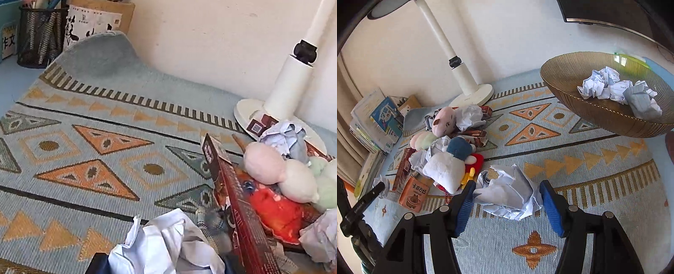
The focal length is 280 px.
Query: What's the depth of the spot at (50, 50) in this frame? Answer in a sentence.
Result: As far as I can tell, the spot at (50, 50) is 0.403 metres from the camera.
Query: Estimate the distance from the camera to the spot at (295, 259). Answer in a sentence.
Result: The camera's distance to the spot at (295, 259) comes out to 0.201 metres.
Query: Looking at this photo, would you say the spot at (19, 90) is nearer to the camera than the spot at (69, 182)? Return a boolean.
Result: false
Query: Need depth of the patterned mat at pixel (59, 176) from the camera. Answer in a sentence.
Result: The camera's distance to the patterned mat at pixel (59, 176) comes out to 0.212 metres.
Query: Depth reading at the spot at (70, 213)? Answer in a sentence.
Result: Looking through the camera, the spot at (70, 213) is about 0.184 metres away.
Query: For the spot at (58, 134) and the spot at (328, 251), whose distance to the camera is larger? Answer in a sentence.
Result: Ranking the spot at (58, 134) and the spot at (328, 251) by depth, the farther comes out as the spot at (58, 134).
